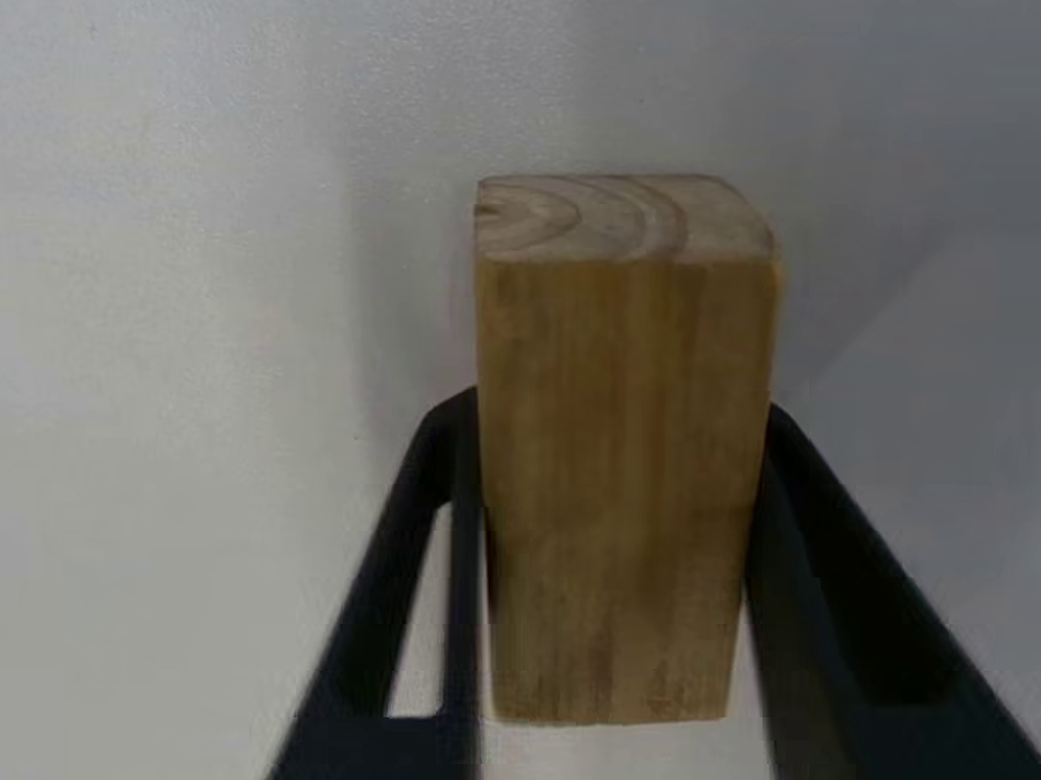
Please check if the light wooden block near column 626, row 451's width goes beyond 2.2 inches. Return JSON.
Answer: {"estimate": false}
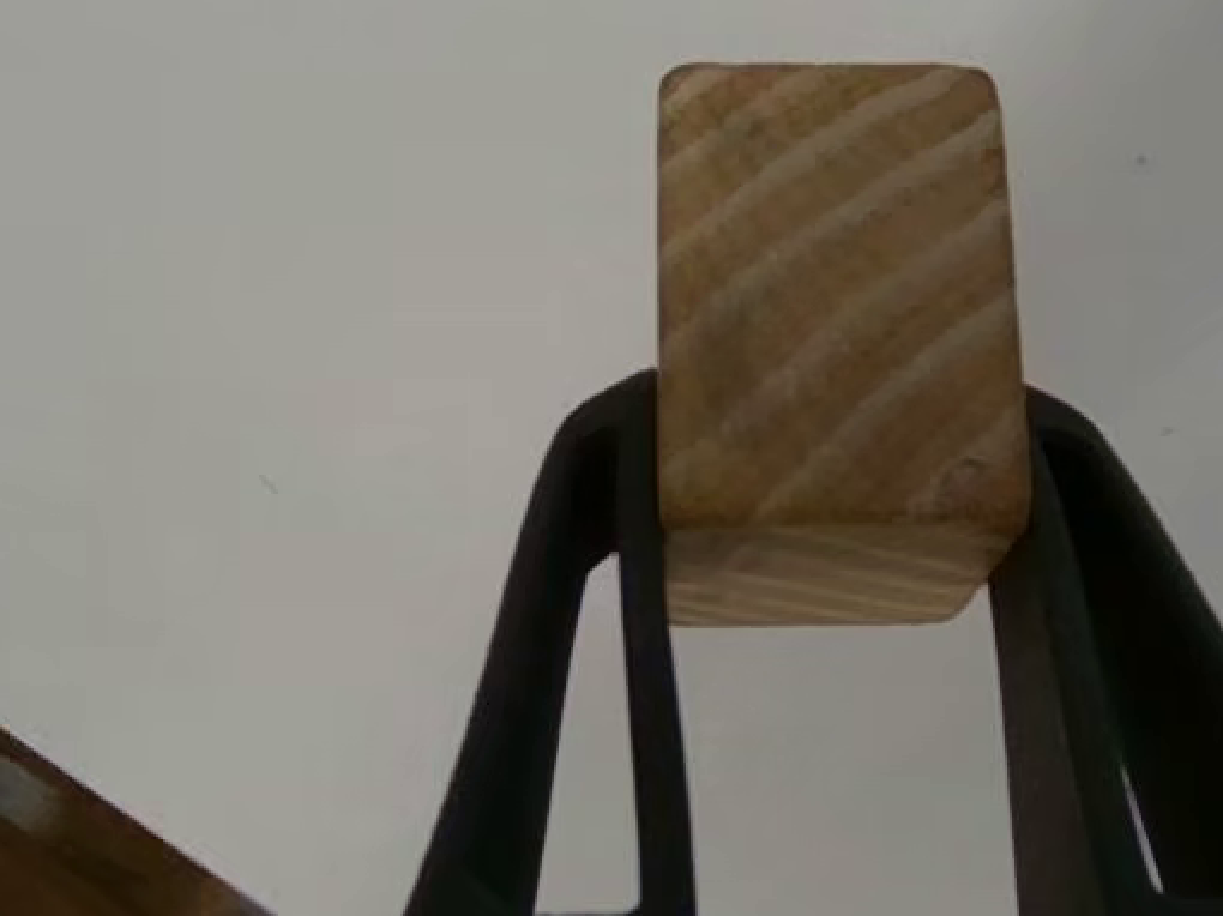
Please check if the rectangular block near column 840, row 334's width goes beyond 1.9 inches. Return JSON.
Answer: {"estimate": false}
